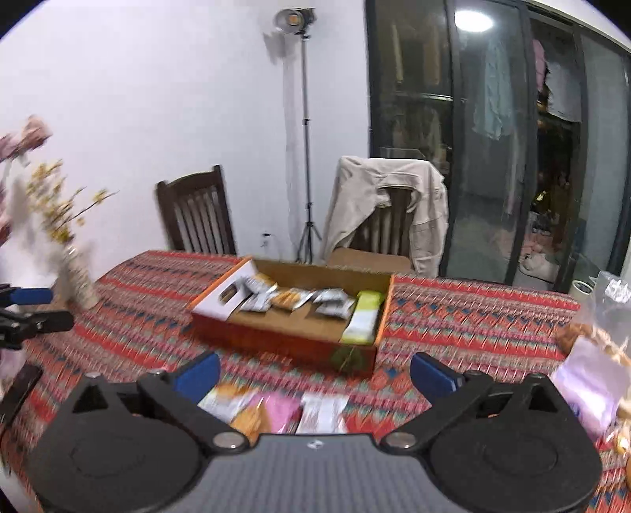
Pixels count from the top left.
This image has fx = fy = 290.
(1) please estimate depth for point (221, 301)
Options: 80.4 centimetres | 169.3 centimetres | 55.4 centimetres | 116.7 centimetres
Solution: 55.4 centimetres
(2) What is the direct line distance between point (221, 301) and point (112, 408)?
Options: 83.0 centimetres | 51.3 centimetres
Solution: 51.3 centimetres
(3) what is distance of point (119, 310) to the camera
Options: 127.8 centimetres | 58.8 centimetres | 27.0 centimetres | 278.0 centimetres
Solution: 58.8 centimetres
(4) Determine the distance from point (125, 312) to point (409, 412).
Options: 124.8 centimetres | 62.9 centimetres
Solution: 62.9 centimetres
(5) Would you say point (228, 219) is behind point (122, 201), depth-wise, from the camera's view?
Options: No | Yes
Solution: Yes
(6) Camera-to-point (125, 312) range?
Options: 164.0 centimetres | 58.3 centimetres | 275.1 centimetres | 97.8 centimetres
Solution: 58.3 centimetres
